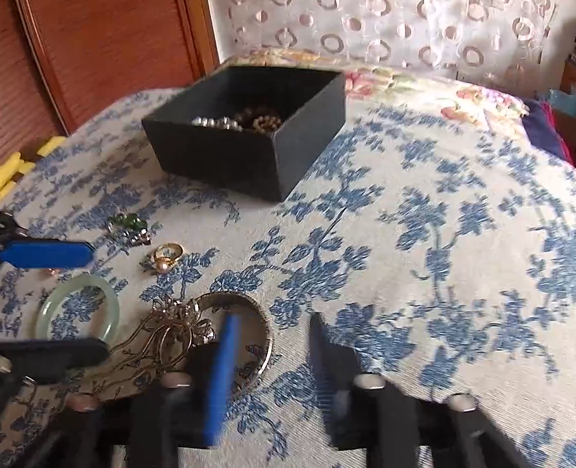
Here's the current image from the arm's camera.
Operator: The metal hair comb near column 164, row 339 and the green-stone brooch near column 131, row 226: how much farther off is the second one? Use a full sentence.
Robot: The green-stone brooch near column 131, row 226 is farther from the camera than the metal hair comb near column 164, row 339 by 2.4 inches.
Operator: For my depth test, please say which of the black box near column 254, row 134 and pixel column 335, row 329 is the farther object. Use a full sentence.
Robot: Ranking the black box near column 254, row 134 and pixel column 335, row 329 by depth, the farther comes out as the black box near column 254, row 134.
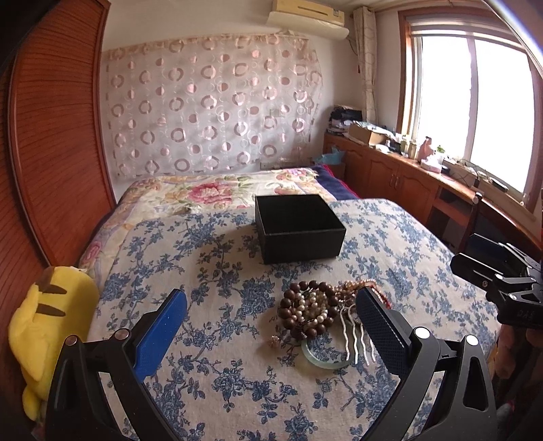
Operator: Pixel column 276, row 341 and the blue-and-cream floral bedspread near column 217, row 271: how much farther off is the second one? Use a full sentence.
Robot: The blue-and-cream floral bedspread near column 217, row 271 is farther from the camera than pixel column 276, row 341 by 3.9 inches.
Operator: For my depth test, please say which of pixel column 340, row 244 and pixel column 157, row 166 is the farther object. Use a full sentence.
Robot: Ranking pixel column 340, row 244 and pixel column 157, row 166 by depth, the farther comes out as pixel column 157, row 166.
